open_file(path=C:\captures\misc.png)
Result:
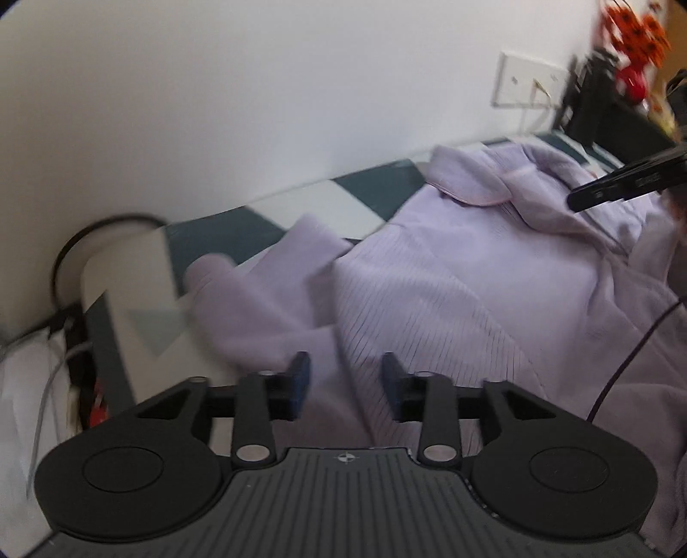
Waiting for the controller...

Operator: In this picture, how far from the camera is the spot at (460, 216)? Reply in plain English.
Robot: 29.4 cm.
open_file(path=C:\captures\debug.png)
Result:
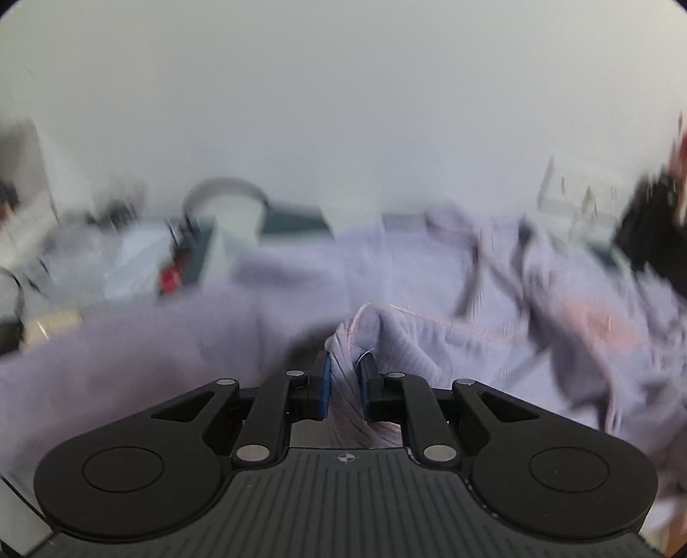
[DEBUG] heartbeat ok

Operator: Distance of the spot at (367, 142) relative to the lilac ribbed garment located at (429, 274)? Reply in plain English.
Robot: approx 21.6 cm
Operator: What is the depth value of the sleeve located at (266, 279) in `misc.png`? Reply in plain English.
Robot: The camera is 22.3 cm from the sleeve located at (266, 279) in `misc.png`.
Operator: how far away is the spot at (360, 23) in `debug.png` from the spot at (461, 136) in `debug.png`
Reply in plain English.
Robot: Just about 23.0 cm.
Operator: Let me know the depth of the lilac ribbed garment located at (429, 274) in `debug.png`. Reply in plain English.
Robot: I'd say 37.6 cm.
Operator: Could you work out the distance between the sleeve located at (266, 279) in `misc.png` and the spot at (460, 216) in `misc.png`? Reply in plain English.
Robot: Around 19.0 cm, point to point.
